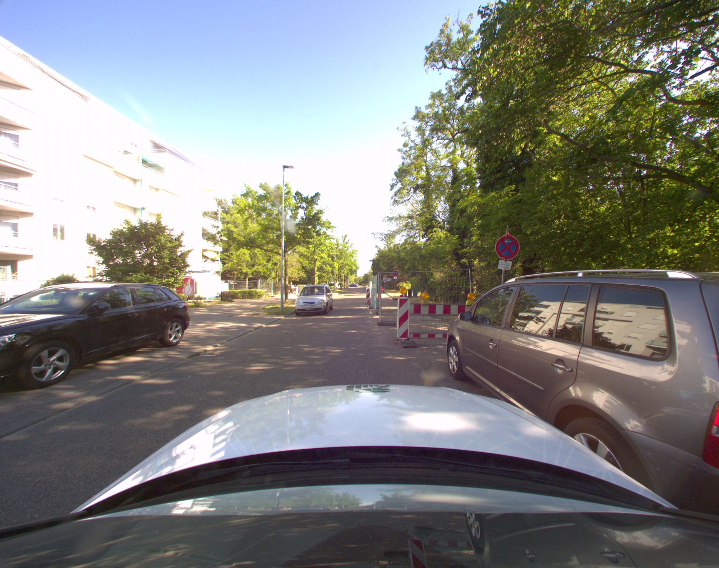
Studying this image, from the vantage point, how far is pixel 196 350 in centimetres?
656

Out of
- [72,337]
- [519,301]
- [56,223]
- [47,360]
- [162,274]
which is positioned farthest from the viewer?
[56,223]

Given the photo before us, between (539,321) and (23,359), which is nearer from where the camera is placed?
(539,321)

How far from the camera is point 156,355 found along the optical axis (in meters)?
6.08

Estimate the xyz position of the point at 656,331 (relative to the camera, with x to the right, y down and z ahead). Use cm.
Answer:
(163, 27, 150)

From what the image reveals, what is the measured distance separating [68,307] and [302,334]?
16.9ft

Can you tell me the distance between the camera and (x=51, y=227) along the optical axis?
1883cm

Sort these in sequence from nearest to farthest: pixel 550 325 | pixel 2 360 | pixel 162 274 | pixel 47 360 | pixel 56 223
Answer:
pixel 550 325
pixel 2 360
pixel 47 360
pixel 162 274
pixel 56 223

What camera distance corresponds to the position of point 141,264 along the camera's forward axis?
14149 mm

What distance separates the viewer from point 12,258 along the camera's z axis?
17341 mm

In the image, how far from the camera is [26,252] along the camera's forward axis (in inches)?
673

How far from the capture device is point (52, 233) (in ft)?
61.8

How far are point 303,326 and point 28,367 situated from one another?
6900 mm

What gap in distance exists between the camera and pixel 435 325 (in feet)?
33.2

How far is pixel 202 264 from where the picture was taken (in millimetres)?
33838

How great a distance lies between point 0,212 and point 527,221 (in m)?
29.2

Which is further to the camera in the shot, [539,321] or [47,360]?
[47,360]

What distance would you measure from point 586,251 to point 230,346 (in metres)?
9.20

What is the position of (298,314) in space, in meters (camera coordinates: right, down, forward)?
(-3.59, 1.70, 14.66)

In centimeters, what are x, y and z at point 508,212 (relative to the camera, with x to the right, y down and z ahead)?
(406, -194, 758)

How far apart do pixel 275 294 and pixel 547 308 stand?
34109 mm

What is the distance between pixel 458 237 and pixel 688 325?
48.8 feet

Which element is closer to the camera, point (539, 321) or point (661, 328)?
point (661, 328)
